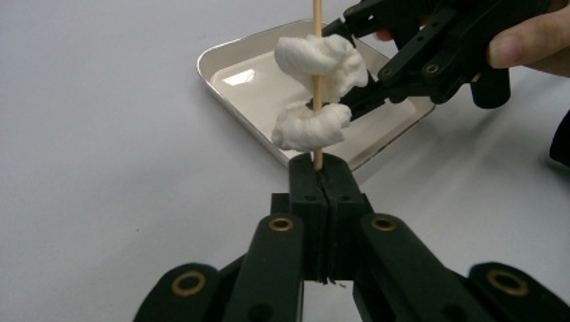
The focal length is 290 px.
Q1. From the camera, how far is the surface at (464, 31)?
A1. approximately 15 cm

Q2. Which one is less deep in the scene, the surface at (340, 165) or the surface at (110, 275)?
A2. the surface at (340, 165)

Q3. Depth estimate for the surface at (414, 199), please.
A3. approximately 19 cm

